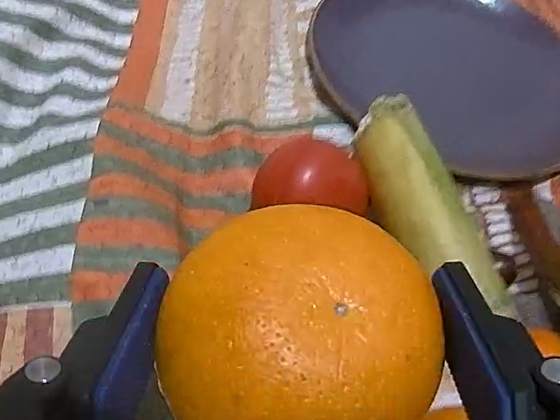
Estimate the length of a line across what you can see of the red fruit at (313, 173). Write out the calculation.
True size ≈ 4.5 cm
Endpoints: (257, 170), (364, 177)
Size in pixels = √((364 − 257)² + (177 − 170)²) = 107 px
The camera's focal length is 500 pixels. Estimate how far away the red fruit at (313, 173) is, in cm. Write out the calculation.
Distance from the camera = focal length × true size / size in pixels = 500 × 4.5 / 107 = 21.0 cm
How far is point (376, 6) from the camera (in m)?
0.33
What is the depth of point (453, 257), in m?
0.18
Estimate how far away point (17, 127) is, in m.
0.24
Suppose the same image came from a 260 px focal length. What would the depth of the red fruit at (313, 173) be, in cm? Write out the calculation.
Distance from the camera = focal length × true size / size in pixels = 260 × 4.5 / 107 = 10.9 cm
